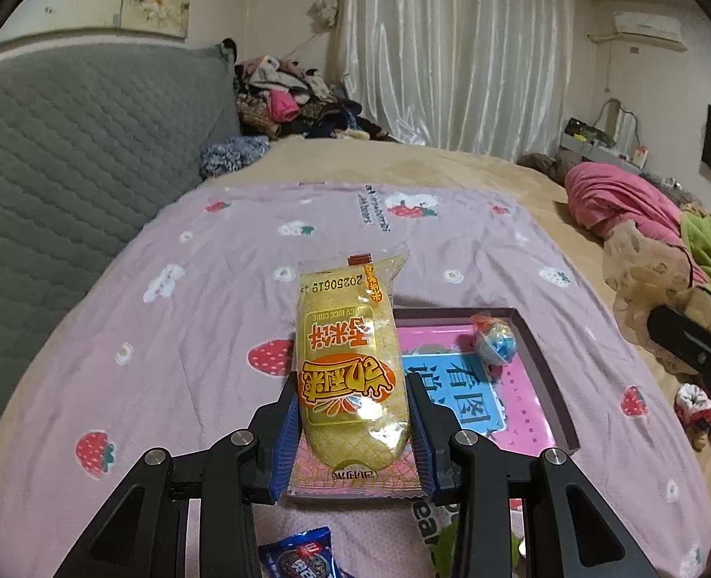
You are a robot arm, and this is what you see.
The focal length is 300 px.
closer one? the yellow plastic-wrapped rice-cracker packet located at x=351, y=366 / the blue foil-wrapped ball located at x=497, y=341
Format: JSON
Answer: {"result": "yellow plastic-wrapped rice-cracker packet"}
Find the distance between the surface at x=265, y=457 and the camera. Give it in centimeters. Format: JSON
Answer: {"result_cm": 7}
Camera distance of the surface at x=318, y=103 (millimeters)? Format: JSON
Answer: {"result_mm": 1530}
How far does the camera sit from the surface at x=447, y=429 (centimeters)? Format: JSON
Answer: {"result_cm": 8}
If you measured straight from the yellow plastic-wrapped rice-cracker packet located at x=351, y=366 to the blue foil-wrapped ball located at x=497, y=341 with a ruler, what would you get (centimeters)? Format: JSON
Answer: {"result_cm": 28}
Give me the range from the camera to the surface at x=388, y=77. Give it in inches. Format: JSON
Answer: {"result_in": 75}
